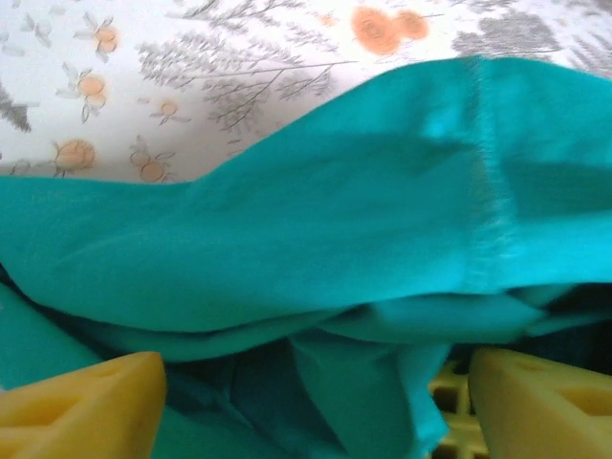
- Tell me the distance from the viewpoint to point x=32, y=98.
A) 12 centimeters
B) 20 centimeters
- B) 20 centimeters
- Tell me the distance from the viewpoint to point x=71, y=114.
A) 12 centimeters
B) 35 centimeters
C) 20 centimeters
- C) 20 centimeters
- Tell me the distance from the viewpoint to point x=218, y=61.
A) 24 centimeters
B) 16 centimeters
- A) 24 centimeters
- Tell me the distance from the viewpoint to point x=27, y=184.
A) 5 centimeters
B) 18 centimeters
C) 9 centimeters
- B) 18 centimeters
